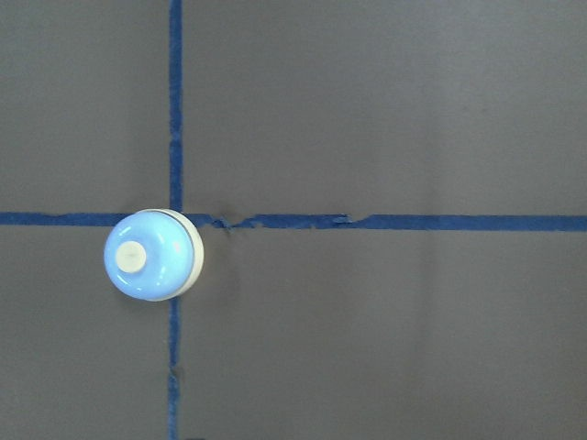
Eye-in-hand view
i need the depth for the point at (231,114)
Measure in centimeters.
Somewhere near 30.2 cm.
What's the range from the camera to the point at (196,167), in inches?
It's roughly 12.0 in from the lens.
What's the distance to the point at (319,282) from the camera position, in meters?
Depth: 0.290 m.
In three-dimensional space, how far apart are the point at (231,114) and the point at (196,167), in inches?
About 1.8 in apart.
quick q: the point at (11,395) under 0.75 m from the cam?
Yes.
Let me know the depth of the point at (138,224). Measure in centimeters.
27.1 cm.
